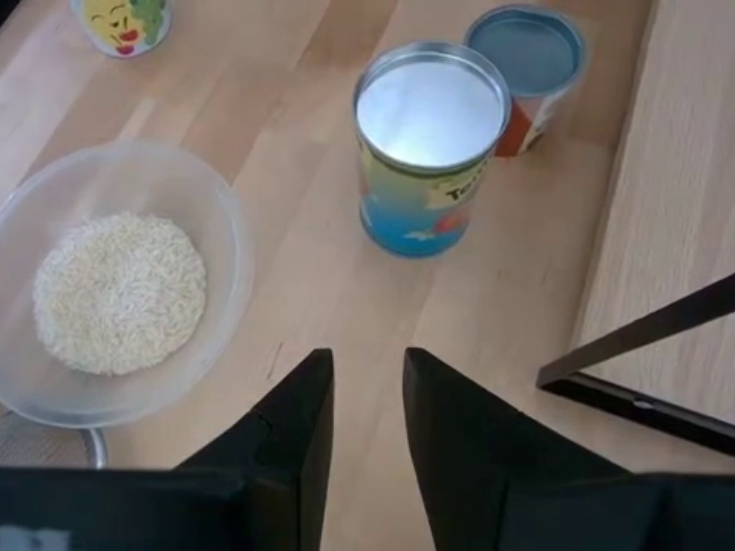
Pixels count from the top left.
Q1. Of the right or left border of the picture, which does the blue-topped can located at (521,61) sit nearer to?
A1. right

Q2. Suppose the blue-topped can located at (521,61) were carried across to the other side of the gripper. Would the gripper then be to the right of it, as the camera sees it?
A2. yes

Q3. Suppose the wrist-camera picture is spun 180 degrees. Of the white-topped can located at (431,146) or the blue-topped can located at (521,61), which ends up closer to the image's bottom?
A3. the blue-topped can

